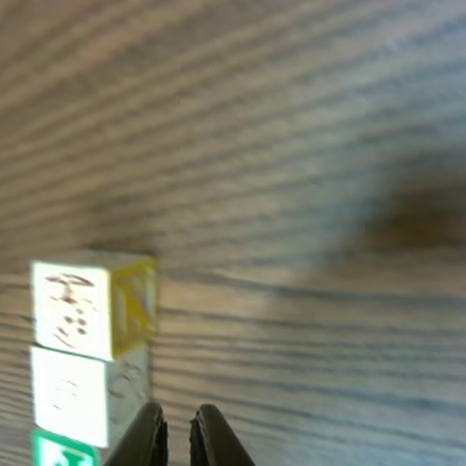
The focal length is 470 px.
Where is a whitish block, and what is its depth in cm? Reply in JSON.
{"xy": [88, 390], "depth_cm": 15.2}
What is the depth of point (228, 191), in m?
0.15
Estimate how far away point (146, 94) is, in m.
0.16
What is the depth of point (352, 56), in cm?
12.9
